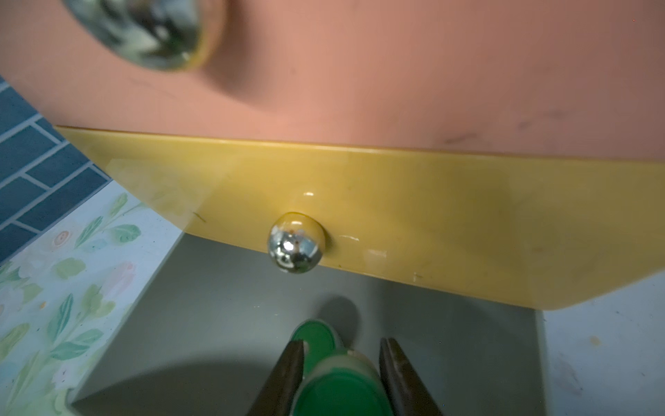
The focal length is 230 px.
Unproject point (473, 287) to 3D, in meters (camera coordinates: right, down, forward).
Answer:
(0.058, 0.028, 0.099)

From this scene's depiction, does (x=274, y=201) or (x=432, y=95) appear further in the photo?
(x=274, y=201)

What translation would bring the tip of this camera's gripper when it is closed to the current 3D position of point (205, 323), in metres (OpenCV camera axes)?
(-0.097, 0.023, 0.076)

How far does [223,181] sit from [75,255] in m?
0.387

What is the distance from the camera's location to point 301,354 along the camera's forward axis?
0.288 ft

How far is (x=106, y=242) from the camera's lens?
31.3 centimetres

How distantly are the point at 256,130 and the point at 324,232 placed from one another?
4.7 cm

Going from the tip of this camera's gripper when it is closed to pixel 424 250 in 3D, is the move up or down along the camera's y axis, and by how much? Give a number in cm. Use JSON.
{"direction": "up", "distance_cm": 3.9}

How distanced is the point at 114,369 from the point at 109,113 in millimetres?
143

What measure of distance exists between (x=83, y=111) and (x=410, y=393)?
0.132m

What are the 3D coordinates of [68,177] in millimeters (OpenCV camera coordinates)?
(-452, -61, 394)

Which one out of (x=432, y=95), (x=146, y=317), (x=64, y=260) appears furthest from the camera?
(x=64, y=260)

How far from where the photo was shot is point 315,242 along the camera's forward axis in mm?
88

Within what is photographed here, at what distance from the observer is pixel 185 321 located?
0.538ft

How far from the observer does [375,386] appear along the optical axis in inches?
3.08

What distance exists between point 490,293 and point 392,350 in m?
0.050

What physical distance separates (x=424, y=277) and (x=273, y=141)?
0.082 m

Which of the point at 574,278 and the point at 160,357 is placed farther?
the point at 160,357

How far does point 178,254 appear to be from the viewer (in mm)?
163

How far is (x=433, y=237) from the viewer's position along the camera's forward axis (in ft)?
0.252

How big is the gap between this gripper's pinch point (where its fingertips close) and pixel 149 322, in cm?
13.4

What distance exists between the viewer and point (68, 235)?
335mm

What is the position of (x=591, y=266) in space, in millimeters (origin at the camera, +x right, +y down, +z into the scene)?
(75, 14, 68)

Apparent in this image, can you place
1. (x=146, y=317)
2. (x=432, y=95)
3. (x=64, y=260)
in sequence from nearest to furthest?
1. (x=432, y=95)
2. (x=146, y=317)
3. (x=64, y=260)

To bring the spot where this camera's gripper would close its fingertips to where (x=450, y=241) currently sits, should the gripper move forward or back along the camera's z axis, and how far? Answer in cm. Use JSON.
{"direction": "back", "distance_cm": 1.9}

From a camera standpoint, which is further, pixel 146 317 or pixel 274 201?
pixel 146 317

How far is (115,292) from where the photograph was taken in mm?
269
